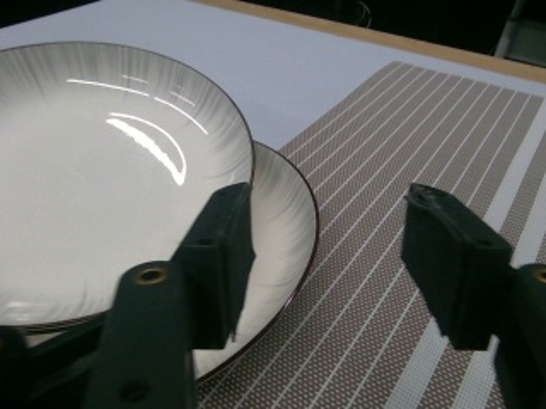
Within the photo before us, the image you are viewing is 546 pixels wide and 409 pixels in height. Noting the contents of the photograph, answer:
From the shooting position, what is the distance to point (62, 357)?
0.07 metres

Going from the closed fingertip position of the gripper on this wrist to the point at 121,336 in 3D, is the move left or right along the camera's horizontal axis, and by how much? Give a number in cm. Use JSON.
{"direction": "left", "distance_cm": 4.0}

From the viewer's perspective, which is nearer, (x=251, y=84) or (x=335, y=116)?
(x=335, y=116)

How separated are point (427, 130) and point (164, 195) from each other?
206mm

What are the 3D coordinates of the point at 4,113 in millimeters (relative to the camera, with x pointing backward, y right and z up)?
(-223, -153, 52)

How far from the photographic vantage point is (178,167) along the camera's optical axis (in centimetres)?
23.9

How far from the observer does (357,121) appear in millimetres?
306

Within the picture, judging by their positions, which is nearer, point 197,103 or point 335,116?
point 197,103

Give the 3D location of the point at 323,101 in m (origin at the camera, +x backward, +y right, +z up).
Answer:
(-0.335, 0.046, 0.094)

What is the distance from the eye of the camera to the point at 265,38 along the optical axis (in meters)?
0.46

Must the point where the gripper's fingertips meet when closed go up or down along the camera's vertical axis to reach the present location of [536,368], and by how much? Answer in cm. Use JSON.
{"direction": "down", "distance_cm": 2.0}

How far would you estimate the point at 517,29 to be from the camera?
131.7 centimetres

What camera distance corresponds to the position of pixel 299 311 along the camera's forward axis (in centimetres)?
18.4

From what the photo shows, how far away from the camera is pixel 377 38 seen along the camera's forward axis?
0.46 meters

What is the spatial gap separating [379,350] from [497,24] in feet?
5.34

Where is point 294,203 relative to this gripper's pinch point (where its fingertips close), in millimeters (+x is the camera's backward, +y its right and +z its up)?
(-92, -5, 7)

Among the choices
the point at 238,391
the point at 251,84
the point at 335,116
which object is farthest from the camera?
the point at 251,84

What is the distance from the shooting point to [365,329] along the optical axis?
0.17m

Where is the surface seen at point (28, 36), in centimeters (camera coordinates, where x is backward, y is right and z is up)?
(-47.6, -30.0, 20.7)

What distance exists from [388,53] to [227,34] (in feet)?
0.66

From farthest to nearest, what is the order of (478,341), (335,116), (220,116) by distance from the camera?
(335,116) > (220,116) > (478,341)

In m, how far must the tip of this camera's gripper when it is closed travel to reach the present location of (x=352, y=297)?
0.09

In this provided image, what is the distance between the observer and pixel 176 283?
6.9 cm

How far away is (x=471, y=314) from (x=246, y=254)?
0.05 m

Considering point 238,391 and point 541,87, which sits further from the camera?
point 541,87

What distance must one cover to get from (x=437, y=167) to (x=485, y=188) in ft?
0.11

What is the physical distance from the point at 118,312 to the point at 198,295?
1.7cm
